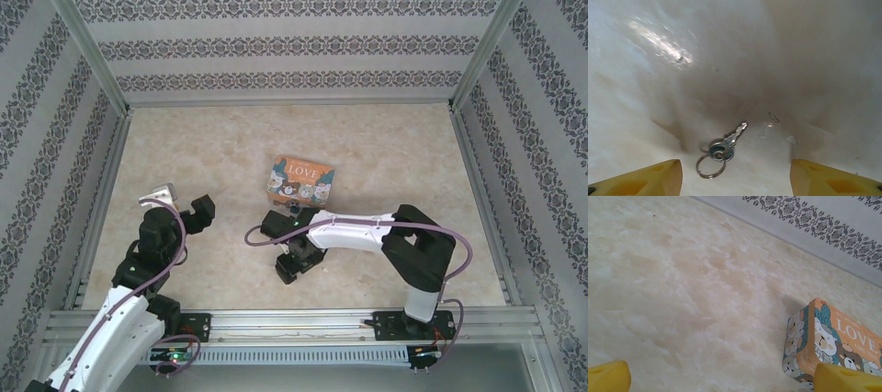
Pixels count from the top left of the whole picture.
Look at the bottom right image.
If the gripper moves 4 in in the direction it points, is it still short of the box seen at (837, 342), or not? yes
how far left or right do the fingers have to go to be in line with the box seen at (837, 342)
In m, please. right 0.177 m
